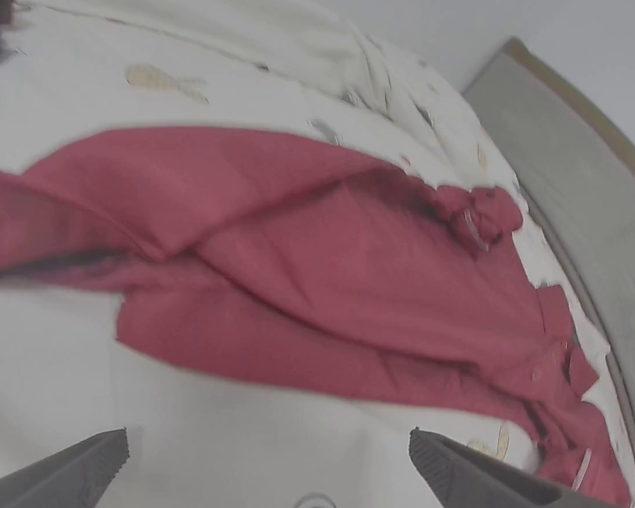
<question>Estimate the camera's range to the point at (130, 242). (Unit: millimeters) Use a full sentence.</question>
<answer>Looking through the camera, the point at (130, 242) is about 110 mm away.</answer>
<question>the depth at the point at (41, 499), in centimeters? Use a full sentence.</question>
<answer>The distance from the camera to the point at (41, 499) is 3.3 cm.</answer>
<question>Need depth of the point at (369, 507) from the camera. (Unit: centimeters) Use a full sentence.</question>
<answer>The camera is separated from the point at (369, 507) by 11.4 cm.</answer>
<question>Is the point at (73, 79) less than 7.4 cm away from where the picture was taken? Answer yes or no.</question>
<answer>no</answer>
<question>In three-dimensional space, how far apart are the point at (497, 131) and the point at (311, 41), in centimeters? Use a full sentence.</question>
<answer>The point at (497, 131) and the point at (311, 41) sit about 98.0 cm from each other.</answer>
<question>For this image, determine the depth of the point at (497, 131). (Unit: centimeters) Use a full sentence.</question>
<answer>Relative to the camera, the point at (497, 131) sits at a depth of 106.3 cm.</answer>
